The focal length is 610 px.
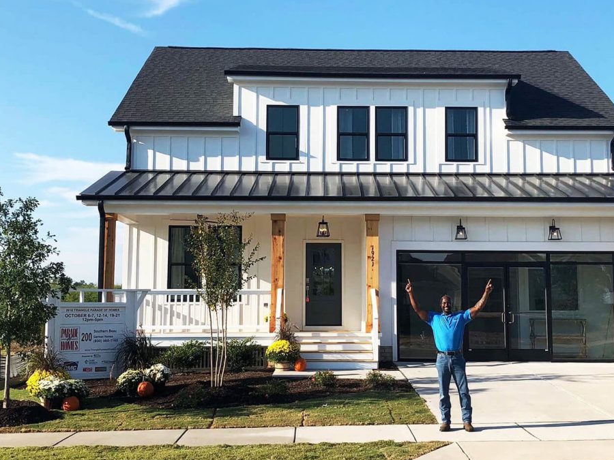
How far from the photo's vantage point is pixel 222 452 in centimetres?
700

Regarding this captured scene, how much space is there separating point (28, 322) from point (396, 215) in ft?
25.7

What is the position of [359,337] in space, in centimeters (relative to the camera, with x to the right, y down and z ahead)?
(117, 242, 1369)

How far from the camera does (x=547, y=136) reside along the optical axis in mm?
15849

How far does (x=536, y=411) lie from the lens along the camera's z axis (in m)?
9.13

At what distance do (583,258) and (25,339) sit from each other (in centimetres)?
1174

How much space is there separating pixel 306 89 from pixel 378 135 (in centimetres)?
226

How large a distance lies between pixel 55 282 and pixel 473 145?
1075 cm

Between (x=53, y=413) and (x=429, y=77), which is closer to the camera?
(x=53, y=413)

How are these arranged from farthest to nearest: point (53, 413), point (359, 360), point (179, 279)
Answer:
point (179, 279) → point (359, 360) → point (53, 413)

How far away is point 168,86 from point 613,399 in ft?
45.5

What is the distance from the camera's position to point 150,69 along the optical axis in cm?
1875

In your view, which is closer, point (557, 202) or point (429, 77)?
point (557, 202)

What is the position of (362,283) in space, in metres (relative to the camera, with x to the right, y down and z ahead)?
(1.39, 1.33, 15.23)

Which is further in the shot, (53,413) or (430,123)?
(430,123)

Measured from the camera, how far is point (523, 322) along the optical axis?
14013mm

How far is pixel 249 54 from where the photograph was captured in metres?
19.5

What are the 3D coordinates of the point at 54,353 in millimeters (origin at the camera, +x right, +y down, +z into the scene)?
(-4788, 2349, 11942)

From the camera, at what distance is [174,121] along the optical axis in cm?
1597

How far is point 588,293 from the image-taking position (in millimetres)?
14026

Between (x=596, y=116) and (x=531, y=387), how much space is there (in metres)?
8.67

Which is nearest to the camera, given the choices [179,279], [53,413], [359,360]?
[53,413]

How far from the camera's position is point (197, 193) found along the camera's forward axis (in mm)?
13996
